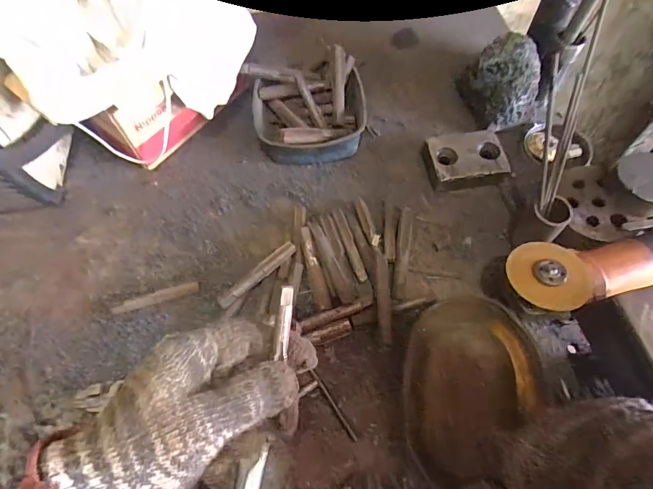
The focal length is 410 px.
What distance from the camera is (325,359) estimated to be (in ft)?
1.483

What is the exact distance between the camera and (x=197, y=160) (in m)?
0.575

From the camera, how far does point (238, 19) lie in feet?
1.649

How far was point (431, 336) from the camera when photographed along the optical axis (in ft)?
1.497

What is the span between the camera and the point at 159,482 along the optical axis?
8.58 inches

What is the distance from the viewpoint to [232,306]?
1.529ft

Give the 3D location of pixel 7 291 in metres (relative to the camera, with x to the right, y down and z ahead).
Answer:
(-0.377, 0.055, 0.495)

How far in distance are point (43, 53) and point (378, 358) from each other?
1.568ft

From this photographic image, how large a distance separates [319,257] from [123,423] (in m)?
0.295

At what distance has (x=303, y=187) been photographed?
55.6 centimetres

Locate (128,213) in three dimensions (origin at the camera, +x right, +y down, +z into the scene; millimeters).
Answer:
(-257, -41, 540)

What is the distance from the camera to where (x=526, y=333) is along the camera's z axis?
403 millimetres

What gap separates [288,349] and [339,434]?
0.639ft

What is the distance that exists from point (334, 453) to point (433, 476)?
0.101 m

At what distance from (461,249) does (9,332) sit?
54.0 centimetres

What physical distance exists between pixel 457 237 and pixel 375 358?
0.613 ft

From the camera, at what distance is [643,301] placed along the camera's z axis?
1.111ft

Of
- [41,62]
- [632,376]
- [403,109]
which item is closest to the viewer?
[632,376]

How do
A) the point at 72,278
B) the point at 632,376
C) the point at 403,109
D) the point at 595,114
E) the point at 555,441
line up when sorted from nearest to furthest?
the point at 555,441
the point at 632,376
the point at 72,278
the point at 403,109
the point at 595,114

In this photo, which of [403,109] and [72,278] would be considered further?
[403,109]

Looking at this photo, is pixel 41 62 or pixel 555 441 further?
pixel 41 62

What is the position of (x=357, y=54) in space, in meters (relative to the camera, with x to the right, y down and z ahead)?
(0.050, -0.296, 0.633)
